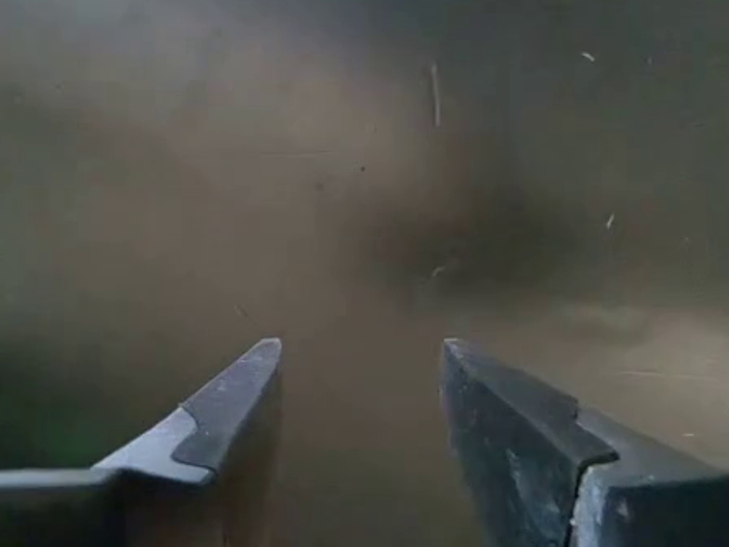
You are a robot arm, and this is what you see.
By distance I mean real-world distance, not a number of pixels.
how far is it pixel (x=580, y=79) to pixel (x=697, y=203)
About 5.3 centimetres apart.
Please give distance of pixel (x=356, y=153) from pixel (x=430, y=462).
11.9 centimetres or so.
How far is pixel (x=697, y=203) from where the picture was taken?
It's about 17.3 centimetres away.
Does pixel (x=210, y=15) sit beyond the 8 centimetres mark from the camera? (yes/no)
Yes
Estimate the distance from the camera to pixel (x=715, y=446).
About 18.5 centimetres.
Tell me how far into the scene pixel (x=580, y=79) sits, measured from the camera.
Pixel (x=580, y=79) sits about 17.2 centimetres away.
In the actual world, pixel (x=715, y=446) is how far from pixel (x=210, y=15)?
Around 22.9 centimetres, point to point.
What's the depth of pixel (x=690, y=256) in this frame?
The depth is 17.6 centimetres.
